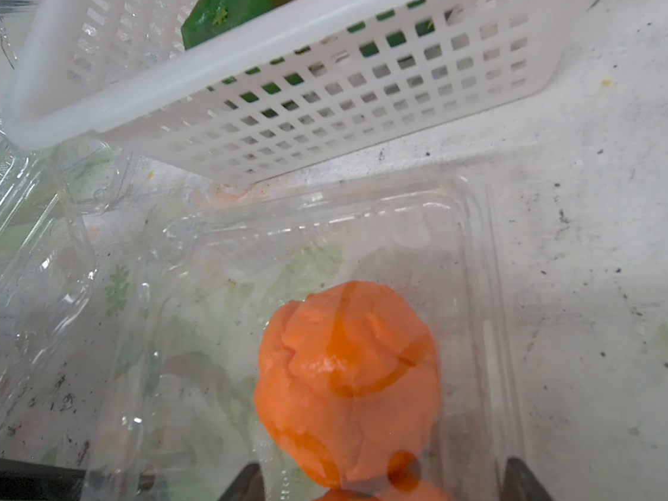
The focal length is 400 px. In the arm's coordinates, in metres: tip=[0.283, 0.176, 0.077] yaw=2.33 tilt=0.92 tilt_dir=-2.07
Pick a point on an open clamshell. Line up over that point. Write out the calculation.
Open clamshell: pixel (489, 263)
Where the gripper would land: (448, 460)
Error right in the picture ≈ 0.021 m
Error up in the picture ≈ 0.073 m
Picture right, in the arm's axes = (cos(yaw), sin(yaw)) = (cos(2.33), sin(2.33)) = (-0.688, 0.725)
Picture up, in the arm's axes = (-sin(yaw), cos(yaw)) = (-0.725, -0.688)
Move = error right × picture right + error up × picture up = 0.021 × (-0.688, 0.725) + 0.073 × (-0.725, -0.688) = (-0.067, -0.035) m
Goal = tip + move = (0.283, 0.176) + (-0.067, -0.035) = (0.216, 0.141) m
Distance to move = √((-0.067)² + (-0.035)²) = 0.076 m
Lined up before the move (within 0.02 m)? 0.076 ≥ 0.02, so no
